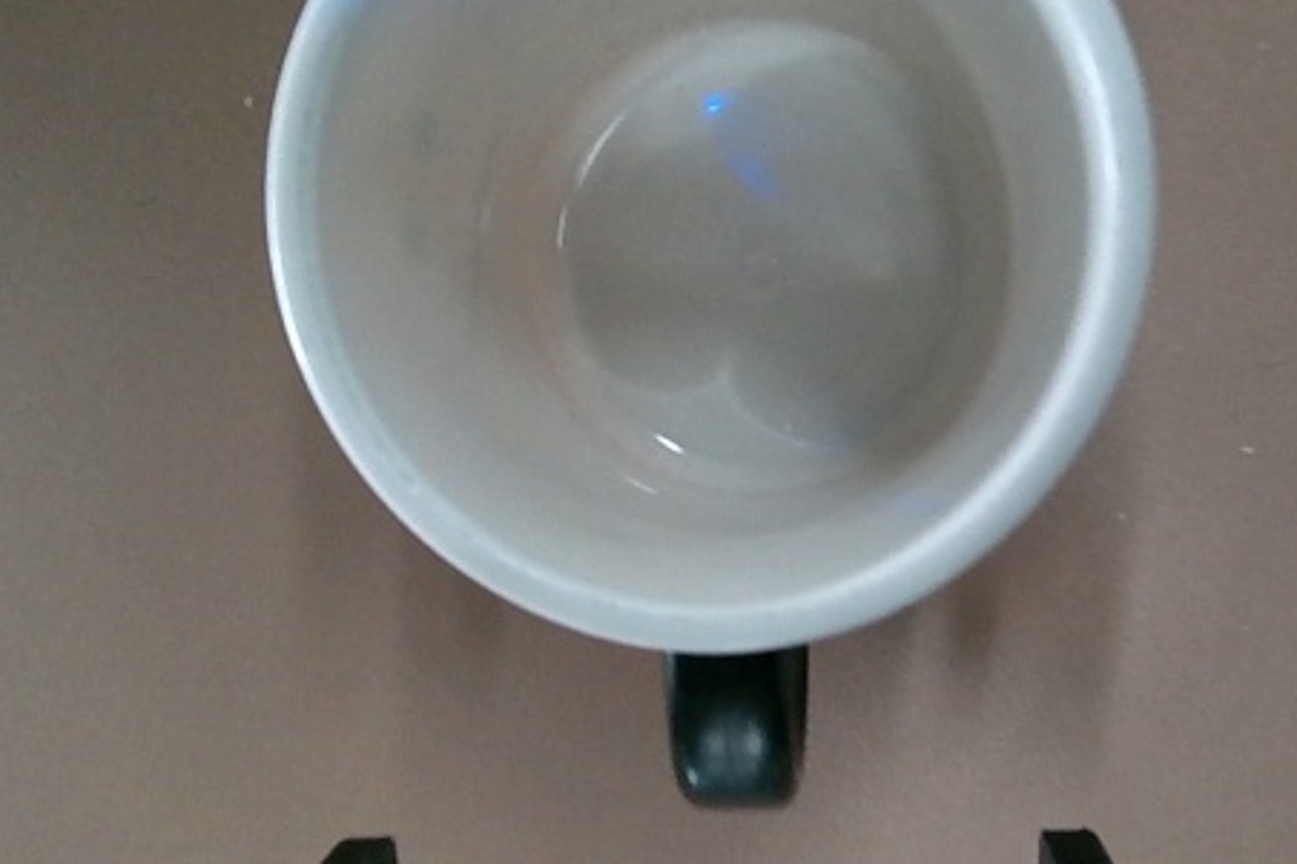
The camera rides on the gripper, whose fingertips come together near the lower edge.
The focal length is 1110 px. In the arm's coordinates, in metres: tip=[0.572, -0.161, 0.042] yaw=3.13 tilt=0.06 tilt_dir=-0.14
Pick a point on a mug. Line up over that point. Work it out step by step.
Mug: pixel (713, 185)
Where the gripper would land: (752, 730)
Offset right in the image: about -0.005 m
Offset up in the image: about 0.102 m
Image right, in the arm's axes = (cos(yaw), sin(yaw)) = (cos(3.13), sin(3.13)) = (-1.000, 0.012)
Image up, in the arm's axes = (-sin(yaw), cos(yaw)) = (-0.012, -1.000)
Move = offset right * image right + offset up * image up = -0.005 * (-1.000, 0.012) + 0.102 * (-0.012, -1.000) = (0.004, -0.102) m
Target = tip + move = (0.572, -0.161) + (0.004, -0.102) = (0.576, -0.263) m
Distance to move = sqrt(0.004^2 + (-0.102)^2) = 0.102 m
Already lined up (within 0.02 m)? 0.102 >= 0.02, so no
